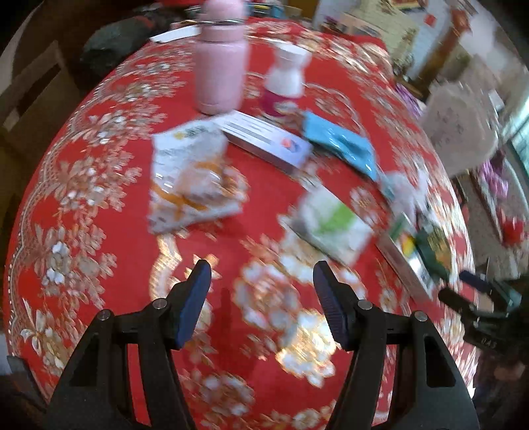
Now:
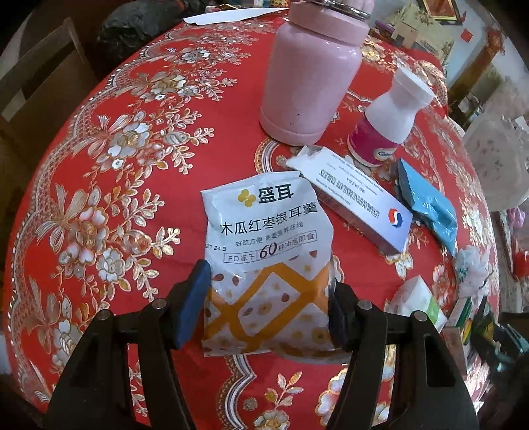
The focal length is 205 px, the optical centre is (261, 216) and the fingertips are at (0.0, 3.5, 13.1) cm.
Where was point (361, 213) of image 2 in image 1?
[258, 143]
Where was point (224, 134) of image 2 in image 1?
[173, 115]
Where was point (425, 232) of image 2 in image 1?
[338, 163]
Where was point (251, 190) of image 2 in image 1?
[181, 131]
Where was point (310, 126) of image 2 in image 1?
[221, 98]
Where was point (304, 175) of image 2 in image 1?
[215, 124]
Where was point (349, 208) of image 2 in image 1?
[247, 141]
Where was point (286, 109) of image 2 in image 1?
[205, 91]
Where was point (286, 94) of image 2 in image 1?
[203, 82]
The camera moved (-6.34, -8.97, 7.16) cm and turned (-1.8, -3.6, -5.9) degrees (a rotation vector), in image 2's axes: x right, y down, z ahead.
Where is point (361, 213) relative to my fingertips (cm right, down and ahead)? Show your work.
In image 1: (258, 143)
Lens distortion: too large to triangulate
Estimated depth ≈ 15.5 cm
Right of the camera ≈ 8.3 cm
Down from the camera ≈ -0.3 cm
Offset = (right, down, depth) - fingertips = (8.3, -0.3, 15.5) - (0.0, 3.5, 13.1) = (8.3, -3.8, 2.4) cm
Between the fingers? no
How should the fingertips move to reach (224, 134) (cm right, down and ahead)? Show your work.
In image 1: (173, 115)
Lens distortion: too large to triangulate
Estimated depth ≈ 18.9 cm
Right of the camera ≈ -3.6 cm
Down from the camera ≈ -8.1 cm
Offset = (right, down, depth) - fingertips = (-3.6, -8.1, 18.9) - (0.0, 3.5, 13.1) = (-3.6, -11.6, 5.8) cm
Between the fingers? no
